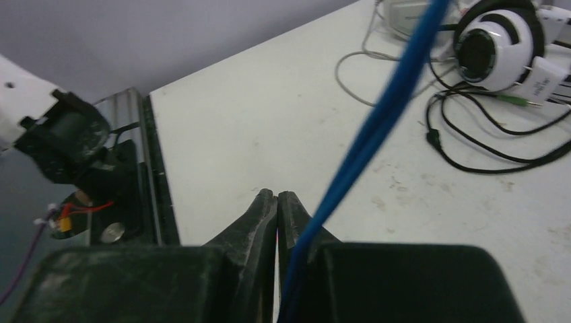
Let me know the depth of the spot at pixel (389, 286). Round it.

The spot at pixel (389, 286) sits about 3 cm away.

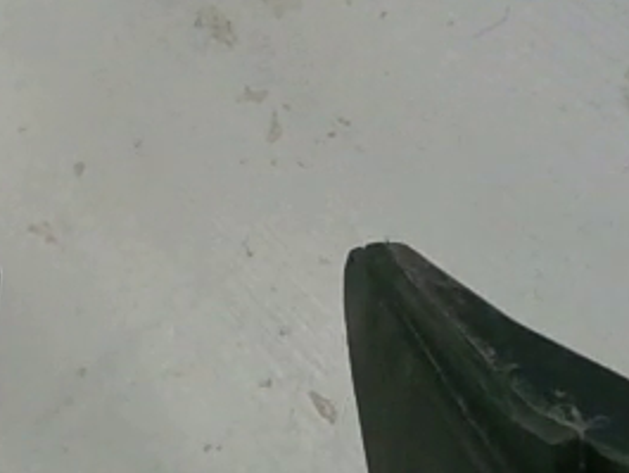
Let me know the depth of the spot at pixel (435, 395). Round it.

The spot at pixel (435, 395) sits about 10 cm away.

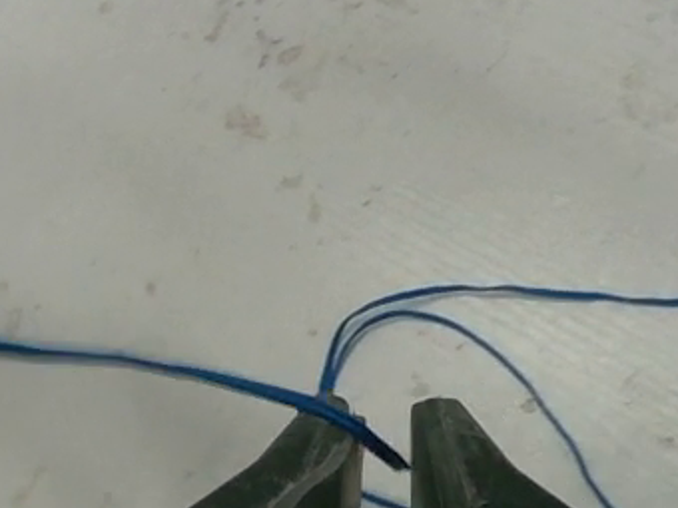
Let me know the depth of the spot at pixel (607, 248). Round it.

The spot at pixel (607, 248) sits about 28 cm away.

